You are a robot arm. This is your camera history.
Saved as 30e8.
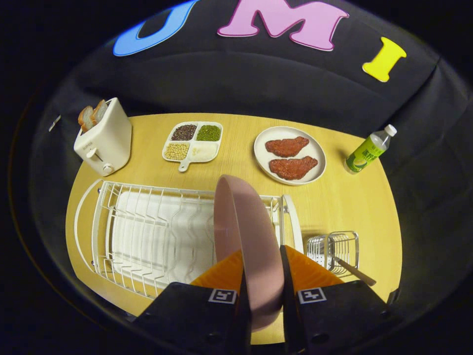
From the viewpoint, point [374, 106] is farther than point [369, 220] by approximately 13.0 cm.
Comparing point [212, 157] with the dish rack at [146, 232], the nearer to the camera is the dish rack at [146, 232].
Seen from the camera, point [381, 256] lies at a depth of 24.9 cm.
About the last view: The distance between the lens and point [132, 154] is 42.0 cm.
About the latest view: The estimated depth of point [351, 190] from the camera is 36.4 cm.
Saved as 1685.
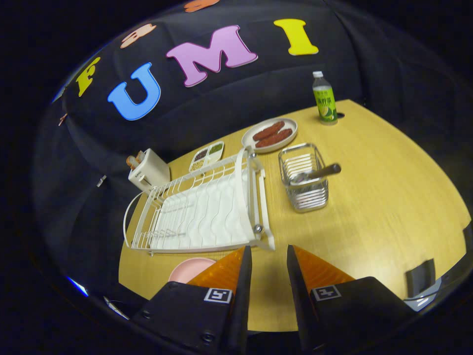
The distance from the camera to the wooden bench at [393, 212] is 17.0 cm.
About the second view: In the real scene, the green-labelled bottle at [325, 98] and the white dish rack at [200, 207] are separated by 49.7 cm, point to point.
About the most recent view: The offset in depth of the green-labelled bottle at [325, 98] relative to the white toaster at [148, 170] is -18.9 cm.
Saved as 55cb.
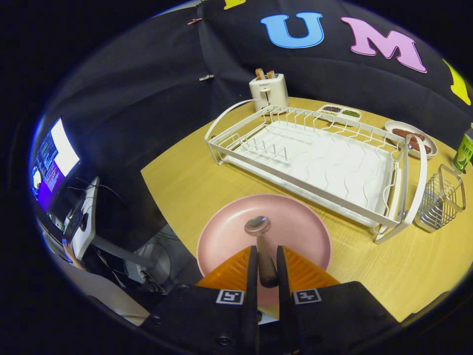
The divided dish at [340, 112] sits 45.1 cm from the camera.
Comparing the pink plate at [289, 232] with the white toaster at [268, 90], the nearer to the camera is the pink plate.
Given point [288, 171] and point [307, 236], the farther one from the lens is point [288, 171].
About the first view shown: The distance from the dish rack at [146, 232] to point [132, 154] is 27.8 cm.
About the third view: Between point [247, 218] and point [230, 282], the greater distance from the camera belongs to point [247, 218].
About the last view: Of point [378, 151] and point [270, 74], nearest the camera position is point [378, 151].
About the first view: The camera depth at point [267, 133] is 44.0 cm.
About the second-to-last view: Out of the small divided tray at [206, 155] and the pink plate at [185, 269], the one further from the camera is the small divided tray.
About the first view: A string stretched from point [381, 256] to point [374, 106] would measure 68.7 cm.
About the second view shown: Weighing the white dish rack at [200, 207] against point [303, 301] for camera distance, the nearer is point [303, 301].
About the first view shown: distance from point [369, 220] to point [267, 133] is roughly 40.9 cm
